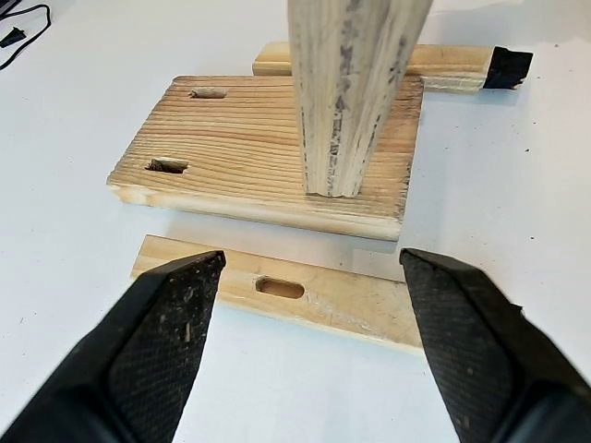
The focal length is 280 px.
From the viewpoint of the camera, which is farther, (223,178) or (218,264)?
(223,178)

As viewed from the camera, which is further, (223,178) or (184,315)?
(223,178)

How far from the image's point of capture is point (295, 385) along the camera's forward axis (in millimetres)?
163

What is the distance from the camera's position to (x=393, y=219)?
17.2cm

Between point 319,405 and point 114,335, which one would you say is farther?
point 319,405

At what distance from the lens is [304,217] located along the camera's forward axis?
18.5cm

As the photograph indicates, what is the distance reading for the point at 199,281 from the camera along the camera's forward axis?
0.082m

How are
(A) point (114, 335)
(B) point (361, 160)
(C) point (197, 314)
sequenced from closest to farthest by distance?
(A) point (114, 335) → (C) point (197, 314) → (B) point (361, 160)

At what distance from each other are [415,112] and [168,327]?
21.1 centimetres

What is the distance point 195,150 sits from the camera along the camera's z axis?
21.3 cm

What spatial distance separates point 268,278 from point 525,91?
265 mm

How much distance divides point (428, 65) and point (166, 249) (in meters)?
0.243

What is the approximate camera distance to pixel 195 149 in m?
0.213

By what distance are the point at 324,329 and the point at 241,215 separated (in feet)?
0.323

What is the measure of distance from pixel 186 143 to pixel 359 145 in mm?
150

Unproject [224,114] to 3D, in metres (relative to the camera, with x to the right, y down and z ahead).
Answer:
(-0.063, -0.100, 0.226)

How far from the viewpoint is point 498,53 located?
0.709ft

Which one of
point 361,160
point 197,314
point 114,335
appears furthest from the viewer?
point 361,160

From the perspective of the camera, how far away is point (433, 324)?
77 millimetres

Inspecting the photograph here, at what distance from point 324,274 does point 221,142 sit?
129 mm

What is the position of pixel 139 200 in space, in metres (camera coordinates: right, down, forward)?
(-0.128, -0.030, 0.220)

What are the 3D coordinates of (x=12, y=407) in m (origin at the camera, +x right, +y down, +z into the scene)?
(-0.203, 0.118, 0.189)

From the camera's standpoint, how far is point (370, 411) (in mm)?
151
